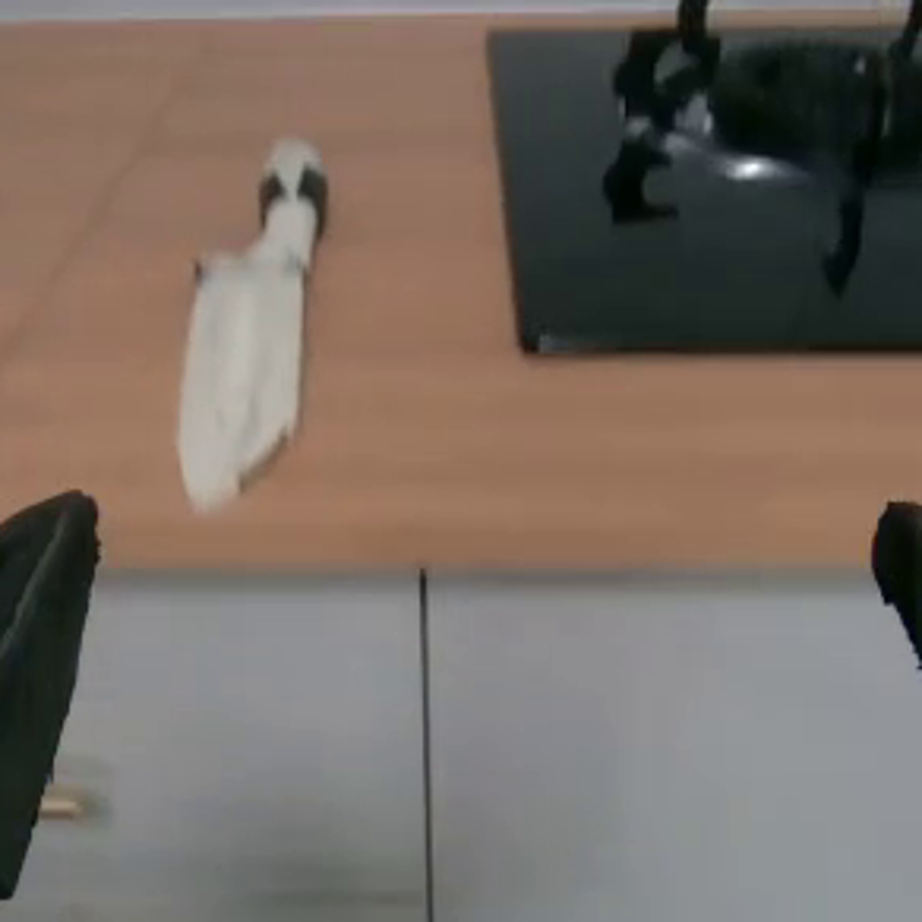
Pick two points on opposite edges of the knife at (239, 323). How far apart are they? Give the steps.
Physical size ≈ 4.2 cm
Edge pixels: (192, 317), (305, 332)
Size in the image = √((305 - 192)² + (332 - 317)²) = 114 px
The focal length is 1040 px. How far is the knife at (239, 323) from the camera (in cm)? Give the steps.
Distance from the camera = focal length · physical size / size in the image = 1040 · 4.2 / 114 = 38.3 cm
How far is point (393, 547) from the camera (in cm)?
32.4
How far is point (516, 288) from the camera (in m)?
0.400
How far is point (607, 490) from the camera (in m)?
0.324
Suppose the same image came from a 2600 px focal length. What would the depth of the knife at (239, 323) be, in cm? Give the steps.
Distance from the camera = focal length · physical size / size in the image = 2600 · 4.2 / 114 = 95.8 cm
